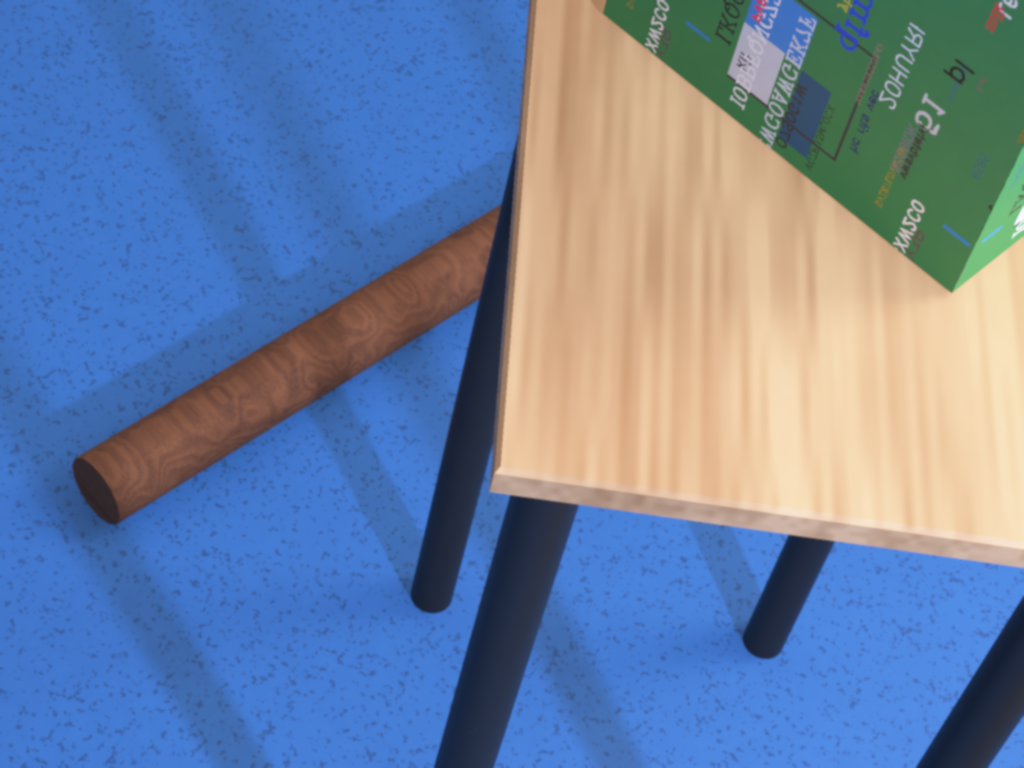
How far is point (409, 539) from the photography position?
75.8 cm

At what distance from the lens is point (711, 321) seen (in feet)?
1.484

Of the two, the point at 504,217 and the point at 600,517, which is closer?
the point at 504,217

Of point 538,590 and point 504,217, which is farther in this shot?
point 504,217

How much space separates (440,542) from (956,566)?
191 millimetres

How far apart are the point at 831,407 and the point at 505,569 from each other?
0.249ft

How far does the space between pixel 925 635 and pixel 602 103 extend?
0.339m

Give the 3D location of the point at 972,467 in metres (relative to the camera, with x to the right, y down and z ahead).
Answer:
(0.088, 0.016, 0.441)

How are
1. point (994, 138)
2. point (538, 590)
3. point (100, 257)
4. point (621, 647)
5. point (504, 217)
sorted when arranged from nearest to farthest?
1. point (994, 138)
2. point (538, 590)
3. point (504, 217)
4. point (621, 647)
5. point (100, 257)

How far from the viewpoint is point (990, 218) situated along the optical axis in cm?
44.9

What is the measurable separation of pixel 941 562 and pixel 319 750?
227mm

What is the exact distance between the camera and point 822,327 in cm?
45.6

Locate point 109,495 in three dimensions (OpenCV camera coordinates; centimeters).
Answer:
(-12.7, 3.5, 72.7)

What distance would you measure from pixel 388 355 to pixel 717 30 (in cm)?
33.4

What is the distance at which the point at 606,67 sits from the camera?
1.611 feet

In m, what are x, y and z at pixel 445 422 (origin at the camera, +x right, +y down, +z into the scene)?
(-0.023, 0.013, 0.789)

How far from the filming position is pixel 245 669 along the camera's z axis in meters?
0.718

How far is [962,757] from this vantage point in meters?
0.517

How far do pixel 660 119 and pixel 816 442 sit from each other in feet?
0.280

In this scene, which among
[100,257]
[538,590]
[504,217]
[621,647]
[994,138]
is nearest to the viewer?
[994,138]

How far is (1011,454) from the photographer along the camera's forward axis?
0.444 m

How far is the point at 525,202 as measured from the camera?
18.25 inches

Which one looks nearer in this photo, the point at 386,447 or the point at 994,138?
the point at 994,138
